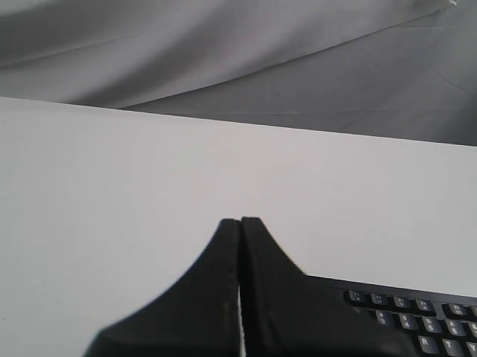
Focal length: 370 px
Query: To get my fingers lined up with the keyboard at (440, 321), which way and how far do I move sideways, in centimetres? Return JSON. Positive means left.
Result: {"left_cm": -16.0}
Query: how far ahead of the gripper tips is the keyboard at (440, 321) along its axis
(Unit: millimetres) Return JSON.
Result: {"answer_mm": 131}
